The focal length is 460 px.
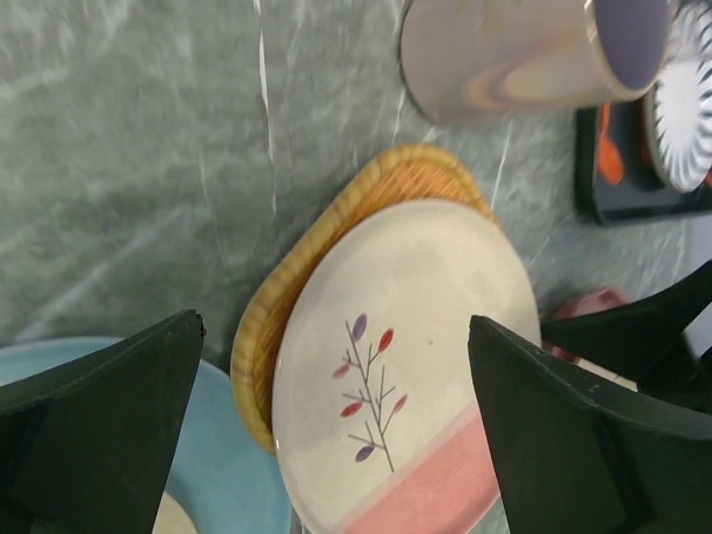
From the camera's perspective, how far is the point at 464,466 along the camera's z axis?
0.962 ft

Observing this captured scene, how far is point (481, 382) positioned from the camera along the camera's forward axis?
133 millimetres

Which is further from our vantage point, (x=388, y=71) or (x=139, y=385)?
(x=388, y=71)

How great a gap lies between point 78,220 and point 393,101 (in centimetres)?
18.2

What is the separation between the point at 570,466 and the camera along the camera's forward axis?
7.9cm

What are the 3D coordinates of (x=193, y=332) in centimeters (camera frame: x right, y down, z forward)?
(-5.0, 2.0, 14.0)

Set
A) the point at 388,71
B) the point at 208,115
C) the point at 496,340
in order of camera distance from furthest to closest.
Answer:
1. the point at 388,71
2. the point at 208,115
3. the point at 496,340

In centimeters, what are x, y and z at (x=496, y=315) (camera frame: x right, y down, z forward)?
(9.4, 3.2, 30.6)

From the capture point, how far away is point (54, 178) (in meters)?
0.18

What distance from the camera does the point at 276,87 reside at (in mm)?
231

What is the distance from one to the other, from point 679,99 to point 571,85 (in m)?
0.41

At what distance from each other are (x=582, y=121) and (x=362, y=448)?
33.2cm

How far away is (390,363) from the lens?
254mm

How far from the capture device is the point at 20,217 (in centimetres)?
17.4

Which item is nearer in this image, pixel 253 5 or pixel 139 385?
pixel 139 385

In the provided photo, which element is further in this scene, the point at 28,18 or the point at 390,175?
the point at 390,175

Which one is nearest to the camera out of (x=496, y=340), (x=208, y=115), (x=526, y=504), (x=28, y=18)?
(x=526, y=504)

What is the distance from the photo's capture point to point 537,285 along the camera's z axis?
0.39 metres

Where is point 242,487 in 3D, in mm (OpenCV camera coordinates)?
(-58, 113, 232)

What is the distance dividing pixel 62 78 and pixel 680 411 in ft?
0.72

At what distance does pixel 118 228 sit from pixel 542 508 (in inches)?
7.29

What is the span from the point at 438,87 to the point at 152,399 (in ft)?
0.74

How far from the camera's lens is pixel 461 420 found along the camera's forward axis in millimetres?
290
